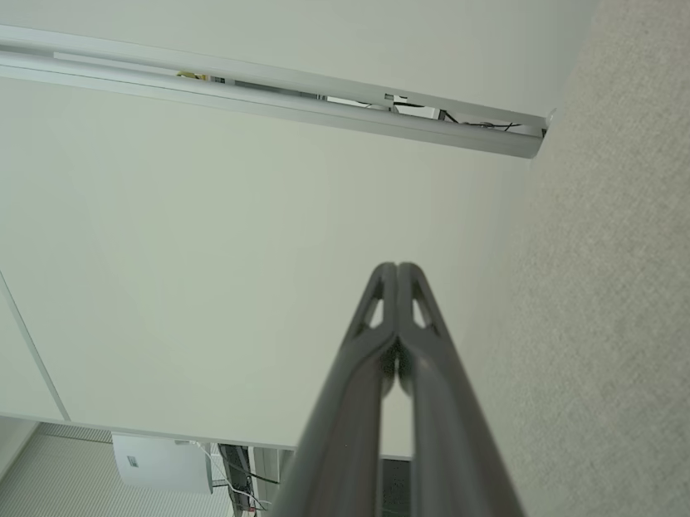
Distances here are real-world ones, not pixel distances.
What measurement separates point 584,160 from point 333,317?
715mm

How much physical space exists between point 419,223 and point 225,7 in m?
0.45

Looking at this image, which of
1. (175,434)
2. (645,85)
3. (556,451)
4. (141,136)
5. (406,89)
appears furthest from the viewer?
(175,434)

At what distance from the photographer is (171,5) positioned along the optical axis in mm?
606

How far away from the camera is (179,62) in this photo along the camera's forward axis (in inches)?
25.80

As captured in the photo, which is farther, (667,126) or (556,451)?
(556,451)

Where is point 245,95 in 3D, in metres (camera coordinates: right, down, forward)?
(-0.157, -0.261, 0.668)

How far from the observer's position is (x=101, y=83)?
27.22 inches

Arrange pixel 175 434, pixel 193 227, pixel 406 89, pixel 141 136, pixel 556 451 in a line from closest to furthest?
pixel 556 451 → pixel 406 89 → pixel 141 136 → pixel 193 227 → pixel 175 434

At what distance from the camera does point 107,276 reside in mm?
936

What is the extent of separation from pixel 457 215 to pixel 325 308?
355 mm

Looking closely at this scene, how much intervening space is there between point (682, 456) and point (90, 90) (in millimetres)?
854

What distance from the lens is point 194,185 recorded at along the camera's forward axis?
0.77 m

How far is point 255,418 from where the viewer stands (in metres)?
1.19

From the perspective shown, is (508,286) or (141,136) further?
(141,136)

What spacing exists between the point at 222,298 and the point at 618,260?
2.741ft

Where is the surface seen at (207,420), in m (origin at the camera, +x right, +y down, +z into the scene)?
(-0.385, 0.457, 1.218)

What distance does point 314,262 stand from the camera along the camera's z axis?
0.83 m

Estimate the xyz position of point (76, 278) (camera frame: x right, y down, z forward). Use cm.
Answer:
(-57.4, 4.2, 95.3)

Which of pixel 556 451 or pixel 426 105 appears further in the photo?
pixel 426 105

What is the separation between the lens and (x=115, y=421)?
1.26 metres

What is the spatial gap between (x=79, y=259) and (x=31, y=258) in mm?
108

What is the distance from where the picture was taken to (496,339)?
0.37 metres
